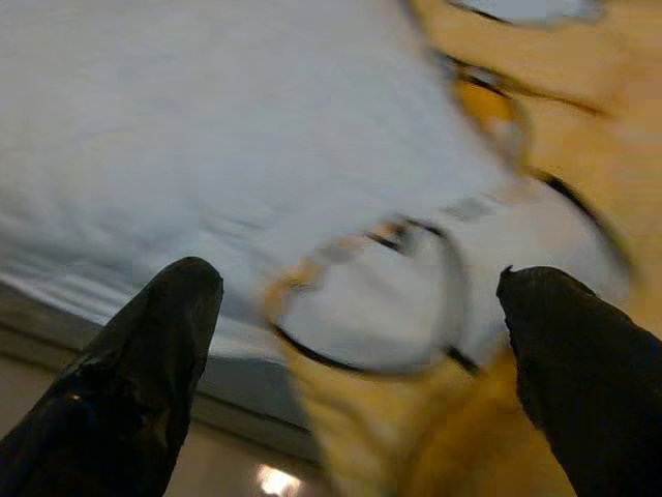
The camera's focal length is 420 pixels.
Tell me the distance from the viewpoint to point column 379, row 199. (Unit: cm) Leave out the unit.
28.8

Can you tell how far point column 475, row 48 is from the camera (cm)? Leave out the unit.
33.2

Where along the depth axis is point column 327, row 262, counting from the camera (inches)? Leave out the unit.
10.3

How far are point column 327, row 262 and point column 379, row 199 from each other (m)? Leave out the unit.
0.061

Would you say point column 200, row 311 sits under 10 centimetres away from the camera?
Yep.

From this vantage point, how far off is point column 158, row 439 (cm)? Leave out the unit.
6.4

